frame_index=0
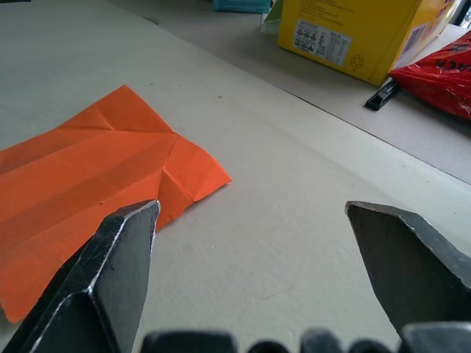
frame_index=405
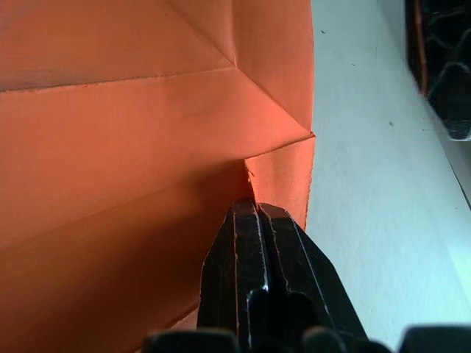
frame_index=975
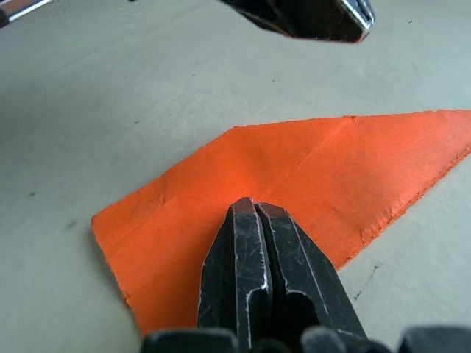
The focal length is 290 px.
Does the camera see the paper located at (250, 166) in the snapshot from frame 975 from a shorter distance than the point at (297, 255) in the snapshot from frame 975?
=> no
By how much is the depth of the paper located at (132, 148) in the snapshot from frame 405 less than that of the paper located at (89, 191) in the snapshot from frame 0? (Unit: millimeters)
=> 94 mm
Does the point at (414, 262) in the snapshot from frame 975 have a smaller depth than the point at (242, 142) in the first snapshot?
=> yes
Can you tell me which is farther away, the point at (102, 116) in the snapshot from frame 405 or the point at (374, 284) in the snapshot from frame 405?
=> the point at (374, 284) in the snapshot from frame 405
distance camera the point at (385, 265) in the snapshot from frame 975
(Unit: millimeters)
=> 91 mm
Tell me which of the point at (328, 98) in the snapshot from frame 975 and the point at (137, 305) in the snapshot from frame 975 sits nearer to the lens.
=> the point at (137, 305) in the snapshot from frame 975
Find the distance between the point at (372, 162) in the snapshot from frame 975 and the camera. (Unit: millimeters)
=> 113 mm
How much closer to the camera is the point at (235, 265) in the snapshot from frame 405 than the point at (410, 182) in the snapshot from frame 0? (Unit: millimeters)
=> 152 mm
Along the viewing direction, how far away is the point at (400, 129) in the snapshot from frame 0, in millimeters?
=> 262 mm
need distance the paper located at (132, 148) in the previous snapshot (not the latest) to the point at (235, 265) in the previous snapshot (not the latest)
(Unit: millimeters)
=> 54 mm
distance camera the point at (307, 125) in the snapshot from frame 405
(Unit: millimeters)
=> 134 mm
